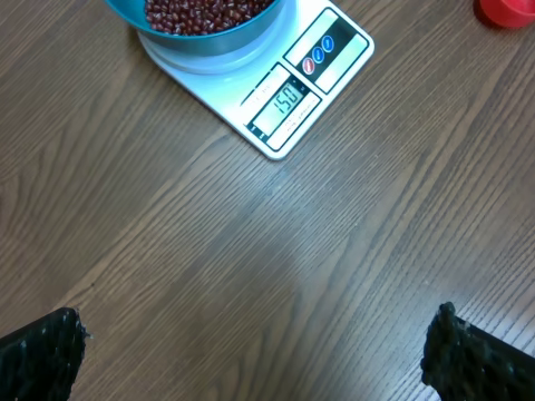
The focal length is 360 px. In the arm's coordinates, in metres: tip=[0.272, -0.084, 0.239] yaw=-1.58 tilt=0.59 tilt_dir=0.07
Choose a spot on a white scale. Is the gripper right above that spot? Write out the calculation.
White scale: pixel (270, 85)
Spot straight below the gripper: (272, 271)
Offset right in the image ≈ -0.003 m
Offset up in the image ≈ 0.173 m
Image right, in the arm's axes = (cos(yaw), sin(yaw)) = (cos(-1.58), sin(-1.58)) = (-0.009, -1.000)
Image up, in the arm's axes = (-sin(yaw), cos(yaw)) = (1.000, -0.009)
Move = offset right × image right + offset up × image up = -0.003 × (-0.009, -1.000) + 0.173 × (1.000, -0.009) = (0.173, 0.001) m
Target = tip + move = (0.272, -0.084) + (0.173, 0.001) = (0.445, -0.083) m
Length of the move = √(0.173² + 0.001²) = 0.173 m
Lined up (within 0.02 m)? 0.173 ≥ 0.02, so no
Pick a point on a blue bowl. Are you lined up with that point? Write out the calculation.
Blue bowl: pixel (217, 43)
Spot straight below the gripper: (272, 271)
Offset right in the image ≈ -0.042 m
Offset up in the image ≈ 0.181 m
Image right, in the arm's axes = (cos(yaw), sin(yaw)) = (cos(-1.58), sin(-1.58)) = (-0.009, -1.000)
Image up, in the arm's axes = (-sin(yaw), cos(yaw)) = (1.000, -0.009)
Move = offset right × image right + offset up × image up = -0.042 × (-0.009, -1.000) + 0.181 × (1.000, -0.009) = (0.181, 0.040) m
Target = tip + move = (0.272, -0.084) + (0.181, 0.040) = (0.453, -0.044) m
Length of the move = √(0.181² + 0.040²) = 0.185 m
Lined up (within 0.02 m)? 0.185 ≥ 0.02, so no
